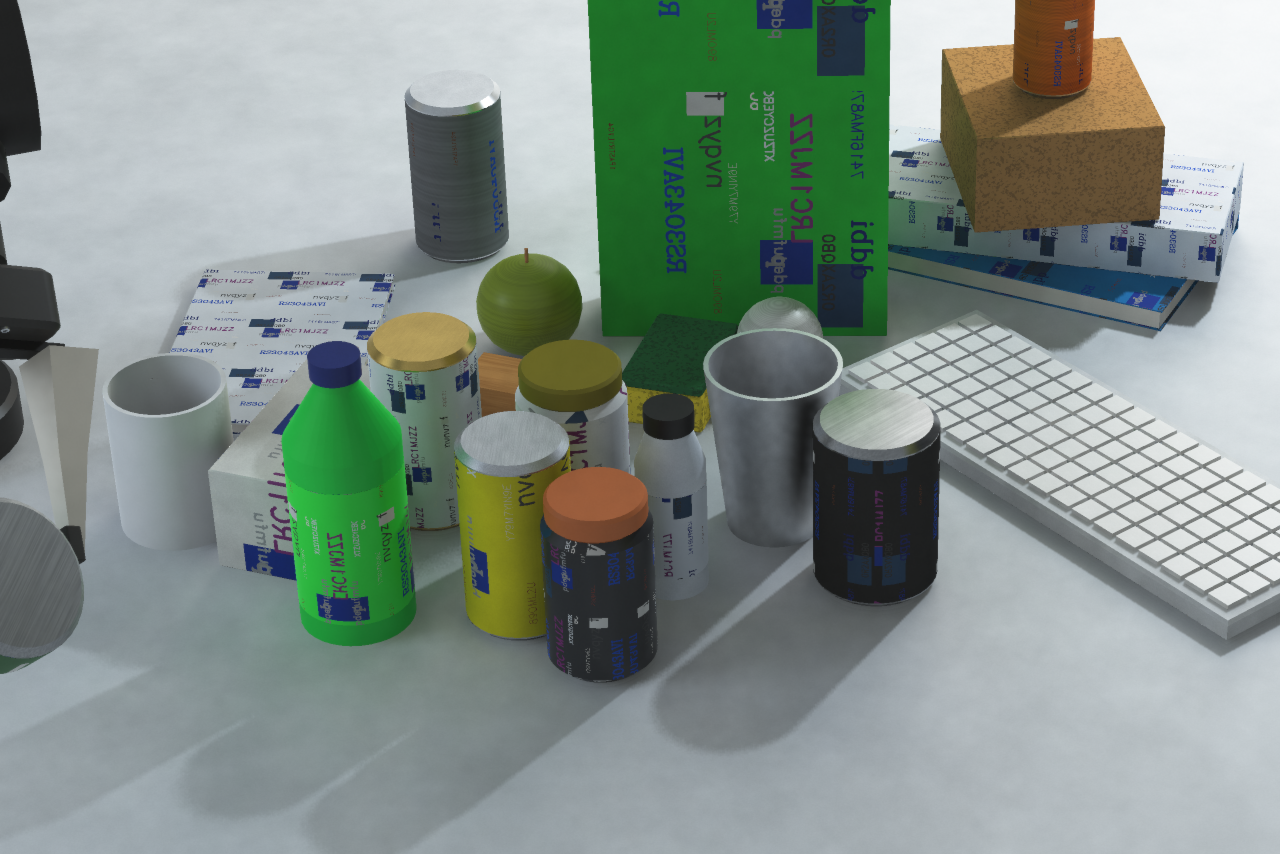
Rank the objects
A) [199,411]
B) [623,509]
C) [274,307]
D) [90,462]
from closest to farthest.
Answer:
[623,509], [199,411], [90,462], [274,307]

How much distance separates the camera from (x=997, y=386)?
2.059 metres

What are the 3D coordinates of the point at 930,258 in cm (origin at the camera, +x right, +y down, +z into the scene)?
(20.0, -11.6, 220.5)

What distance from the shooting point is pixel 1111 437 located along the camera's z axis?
200.9cm

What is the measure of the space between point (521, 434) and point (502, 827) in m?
0.236

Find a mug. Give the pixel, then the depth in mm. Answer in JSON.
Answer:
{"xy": [167, 446], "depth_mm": 1922}

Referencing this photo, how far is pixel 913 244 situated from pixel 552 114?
0.358 m

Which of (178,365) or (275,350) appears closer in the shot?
(178,365)

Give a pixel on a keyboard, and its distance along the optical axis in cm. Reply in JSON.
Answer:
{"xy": [1095, 467], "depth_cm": 197.7}

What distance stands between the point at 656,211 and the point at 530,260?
90 mm

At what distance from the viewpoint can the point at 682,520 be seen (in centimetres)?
187.2

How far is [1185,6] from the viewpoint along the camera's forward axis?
2.565 meters

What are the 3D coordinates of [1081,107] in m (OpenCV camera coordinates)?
(0.296, -0.214, 2.152)

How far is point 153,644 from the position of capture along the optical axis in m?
1.881

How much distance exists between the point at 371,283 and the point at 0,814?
1.898 feet

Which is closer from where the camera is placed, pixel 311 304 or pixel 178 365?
pixel 178 365

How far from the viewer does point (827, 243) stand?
6.932ft

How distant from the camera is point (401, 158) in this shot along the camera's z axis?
2.388 meters

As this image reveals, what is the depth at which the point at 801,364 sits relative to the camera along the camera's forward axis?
6.382 feet
